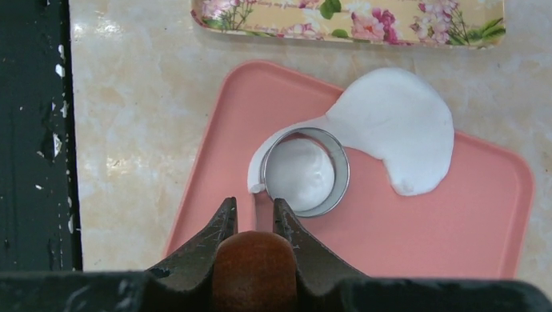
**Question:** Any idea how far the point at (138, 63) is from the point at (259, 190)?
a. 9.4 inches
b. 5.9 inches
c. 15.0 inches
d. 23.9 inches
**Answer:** b

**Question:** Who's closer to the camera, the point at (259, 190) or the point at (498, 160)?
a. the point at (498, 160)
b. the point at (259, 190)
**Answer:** b

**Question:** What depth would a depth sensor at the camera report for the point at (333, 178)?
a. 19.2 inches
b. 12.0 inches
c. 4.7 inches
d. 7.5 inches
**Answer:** b

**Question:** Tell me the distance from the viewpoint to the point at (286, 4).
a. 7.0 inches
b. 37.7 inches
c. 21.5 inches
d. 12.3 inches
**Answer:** d

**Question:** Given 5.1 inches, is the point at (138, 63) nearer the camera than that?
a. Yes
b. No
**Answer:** b

